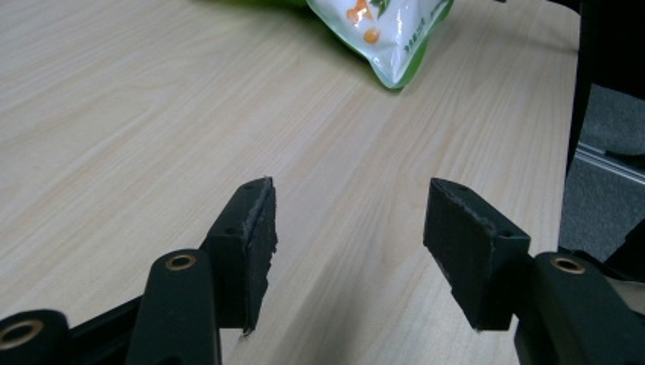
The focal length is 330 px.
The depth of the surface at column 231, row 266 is 7.1 centimeters.
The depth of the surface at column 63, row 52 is 21.9 centimeters.
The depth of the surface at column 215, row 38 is 24.3 centimeters.
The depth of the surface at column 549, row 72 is 25.4 centimeters.
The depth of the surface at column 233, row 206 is 8.3 centimeters.
